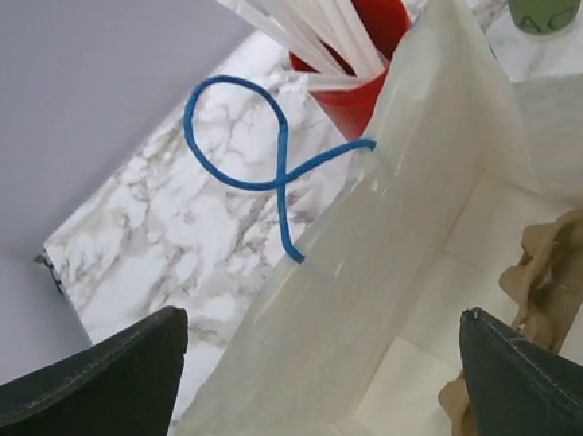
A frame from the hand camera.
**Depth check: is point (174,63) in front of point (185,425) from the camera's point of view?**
no

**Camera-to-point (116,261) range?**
68.5 cm or so.

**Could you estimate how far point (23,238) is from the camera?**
74.1 cm, roughly.

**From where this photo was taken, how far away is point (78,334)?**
Approximately 70.6 cm.

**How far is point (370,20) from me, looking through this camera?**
Point (370,20) sits about 48.3 cm away.

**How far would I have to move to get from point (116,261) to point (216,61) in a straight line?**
Estimated: 28.8 cm.

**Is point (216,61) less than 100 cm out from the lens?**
yes

